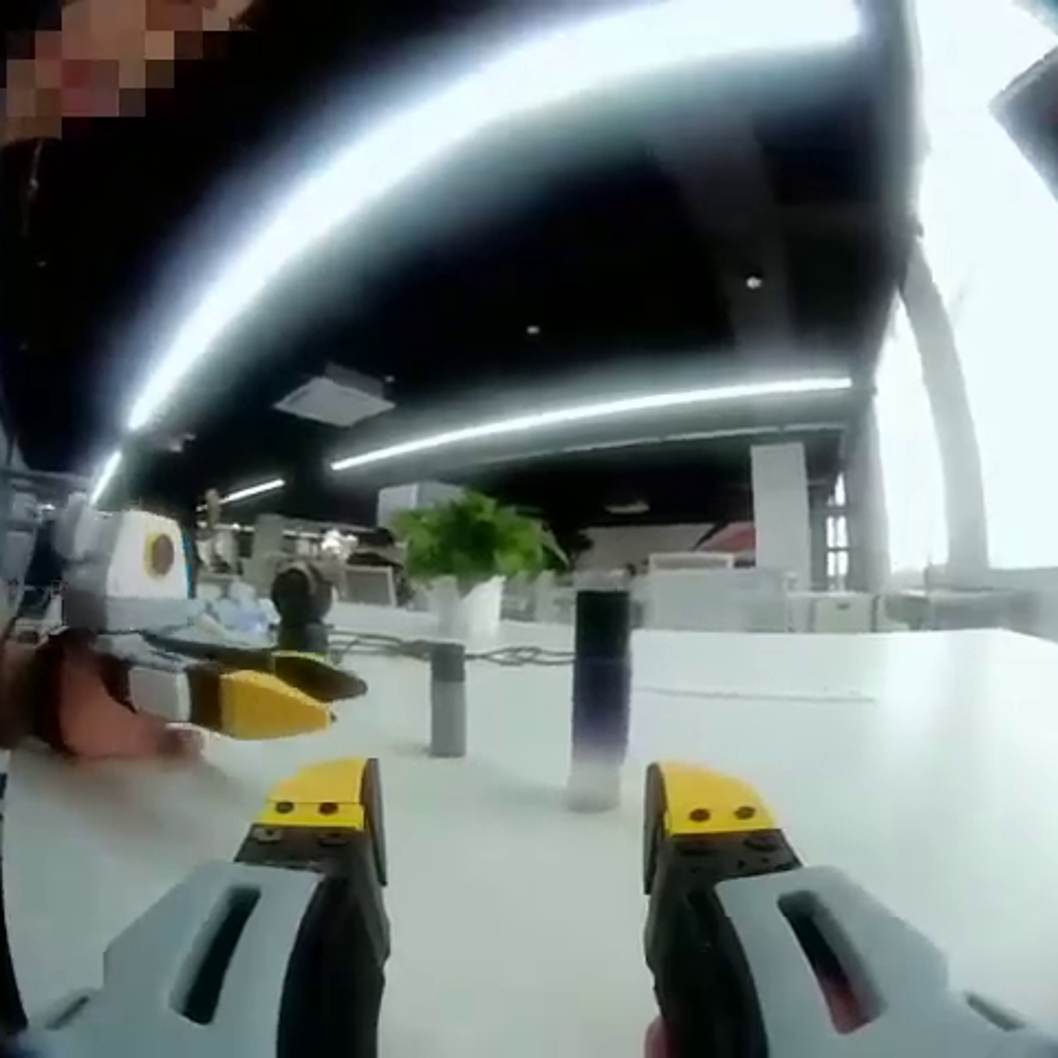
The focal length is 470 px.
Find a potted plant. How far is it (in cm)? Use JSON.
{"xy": [468, 541], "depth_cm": 93.6}
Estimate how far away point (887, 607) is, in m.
1.76
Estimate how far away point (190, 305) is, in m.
2.25
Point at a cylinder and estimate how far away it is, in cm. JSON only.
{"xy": [605, 611], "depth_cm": 23.2}
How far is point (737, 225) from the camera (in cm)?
190.8
